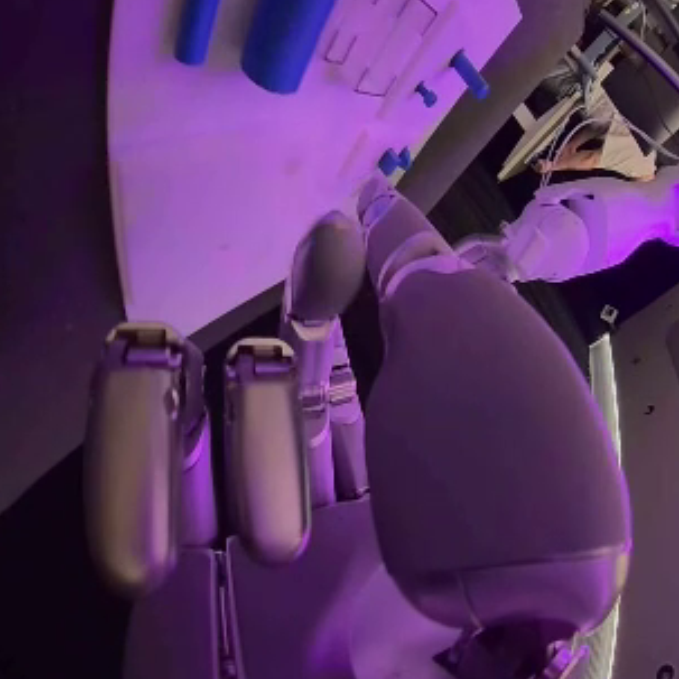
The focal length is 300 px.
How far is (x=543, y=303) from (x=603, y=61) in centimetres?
151.6

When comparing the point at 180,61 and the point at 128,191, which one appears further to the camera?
the point at 128,191

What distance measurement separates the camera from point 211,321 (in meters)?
0.350

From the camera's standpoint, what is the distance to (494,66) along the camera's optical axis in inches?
11.90

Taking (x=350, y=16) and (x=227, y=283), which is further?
(x=227, y=283)

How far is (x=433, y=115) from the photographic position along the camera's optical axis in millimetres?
314

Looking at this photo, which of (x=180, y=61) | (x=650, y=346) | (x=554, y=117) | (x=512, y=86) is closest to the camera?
(x=180, y=61)

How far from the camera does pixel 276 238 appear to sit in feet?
1.029

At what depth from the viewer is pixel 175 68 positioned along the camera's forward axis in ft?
0.352

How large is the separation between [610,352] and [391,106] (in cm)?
308.2

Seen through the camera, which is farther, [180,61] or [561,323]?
[561,323]

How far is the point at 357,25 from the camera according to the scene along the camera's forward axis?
13.8 centimetres

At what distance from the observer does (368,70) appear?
0.169 meters

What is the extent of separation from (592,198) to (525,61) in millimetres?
219

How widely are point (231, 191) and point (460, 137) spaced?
17.52 inches

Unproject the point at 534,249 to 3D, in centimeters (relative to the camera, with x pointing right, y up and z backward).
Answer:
(25.0, 9.2, -32.9)

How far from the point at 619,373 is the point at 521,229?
2635mm

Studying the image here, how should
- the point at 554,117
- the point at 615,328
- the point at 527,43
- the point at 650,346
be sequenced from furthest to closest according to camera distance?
1. the point at 615,328
2. the point at 650,346
3. the point at 554,117
4. the point at 527,43

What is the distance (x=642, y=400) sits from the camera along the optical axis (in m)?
1.518

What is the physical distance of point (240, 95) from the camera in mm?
146

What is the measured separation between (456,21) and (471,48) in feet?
0.212

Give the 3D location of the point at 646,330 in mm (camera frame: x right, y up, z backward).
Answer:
(2622, 27, -1733)

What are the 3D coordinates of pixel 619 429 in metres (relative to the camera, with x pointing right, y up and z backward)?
(2.082, -0.583, -1.611)
